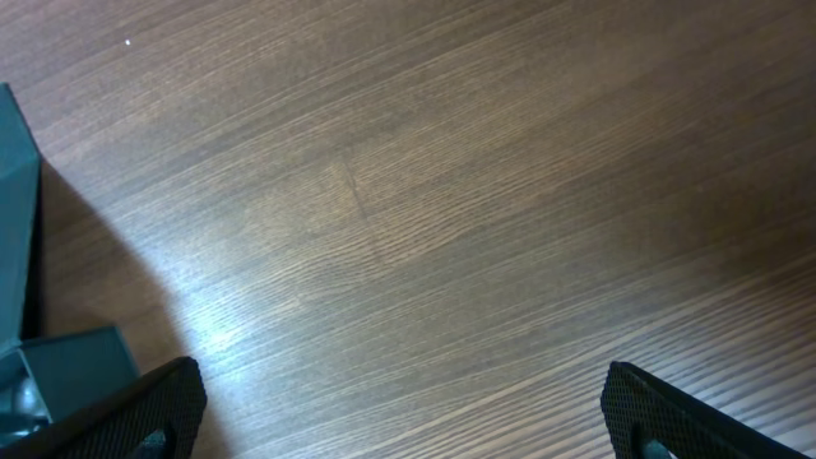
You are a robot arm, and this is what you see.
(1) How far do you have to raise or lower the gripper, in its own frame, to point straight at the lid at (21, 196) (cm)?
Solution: down by 4.7
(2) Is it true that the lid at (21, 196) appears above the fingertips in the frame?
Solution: yes
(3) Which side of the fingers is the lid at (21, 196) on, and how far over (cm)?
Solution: left by 32.1
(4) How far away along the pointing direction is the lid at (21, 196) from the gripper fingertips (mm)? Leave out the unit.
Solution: 247
